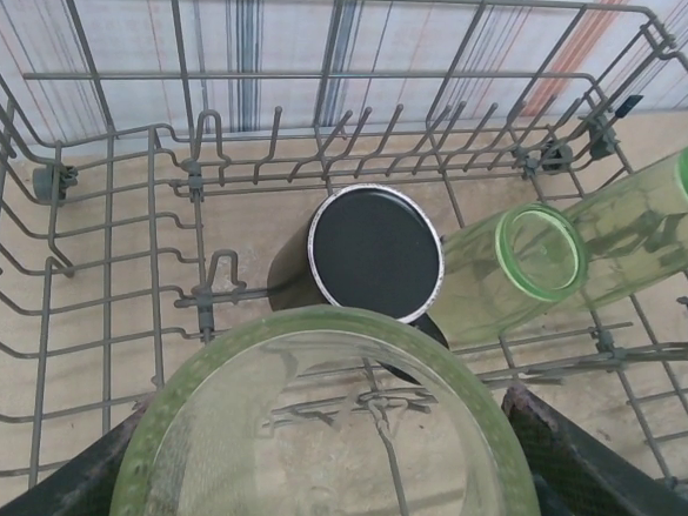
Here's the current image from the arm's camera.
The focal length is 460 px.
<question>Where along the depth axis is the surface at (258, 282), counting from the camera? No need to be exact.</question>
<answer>About 0.38 meters.</answer>
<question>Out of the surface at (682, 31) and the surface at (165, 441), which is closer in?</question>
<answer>The surface at (165, 441) is closest.</answer>
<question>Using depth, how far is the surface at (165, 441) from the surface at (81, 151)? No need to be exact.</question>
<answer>I'd say 0.41 meters.</answer>
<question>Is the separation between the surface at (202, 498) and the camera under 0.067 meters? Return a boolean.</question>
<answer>False</answer>
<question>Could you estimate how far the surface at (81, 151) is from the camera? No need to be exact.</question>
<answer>0.40 meters or so.</answer>
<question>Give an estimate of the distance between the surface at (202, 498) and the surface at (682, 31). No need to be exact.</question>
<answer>roughly 0.65 meters</answer>
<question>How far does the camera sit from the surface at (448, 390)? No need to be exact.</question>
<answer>About 0.09 meters from the camera.</answer>
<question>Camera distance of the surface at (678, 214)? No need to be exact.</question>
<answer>Roughly 0.27 meters.</answer>
